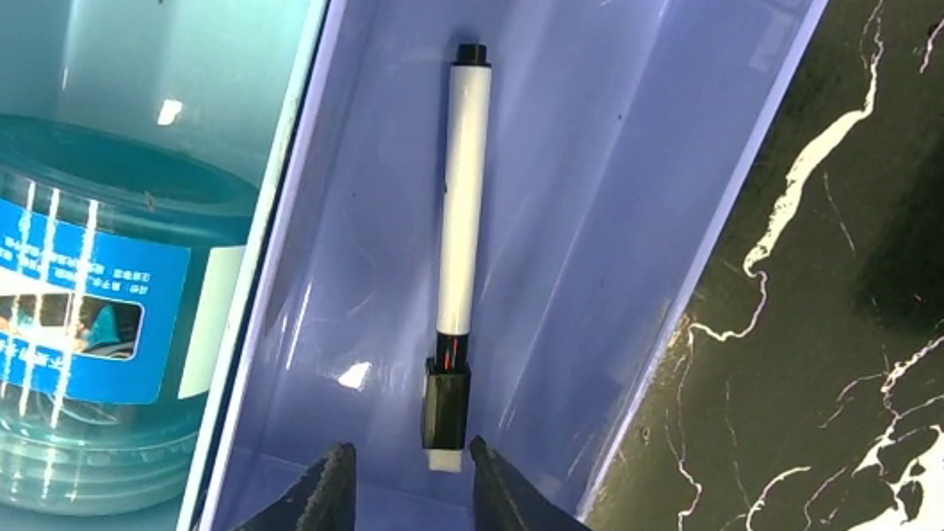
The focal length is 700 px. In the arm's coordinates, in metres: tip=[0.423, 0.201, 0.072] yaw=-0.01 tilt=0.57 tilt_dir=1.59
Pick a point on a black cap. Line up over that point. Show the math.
Black cap: pixel (472, 52)
Spot straight below the gripper: (416, 381)
Gap right in the image ≈ 0.014 m
Gap up in the image ≈ 0.085 m
Image right, in the arm's axes = (cos(yaw), sin(yaw)) = (cos(-0.01), sin(-0.01)) = (1.000, -0.010)
Image up, in the arm's axes = (-sin(yaw), cos(yaw)) = (0.010, 1.000)
Move = gap right × image right + gap up × image up = 0.014 × (1.000, -0.010) + 0.085 × (0.010, 1.000) = (0.015, 0.085) m
New position = tip + move = (0.423, 0.201) + (0.015, 0.085) = (0.438, 0.286) m
Distance to move = √(0.015² + 0.085²) = 0.086 m
Lined up already (within 0.02 m)? 0.086 ≥ 0.02, so no
